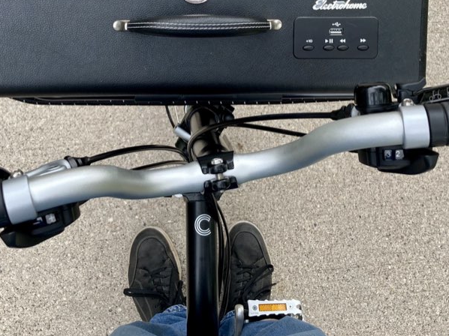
The distance of the black leather texture case at (188, 26) from point (10, 76) is about sixteen centimetres.
As far as I can tell, point (10, 76) is fifty-six centimetres from the camera.
The camera's distance to the black carrying handle at (198, 25) comes out to fifty-four centimetres.
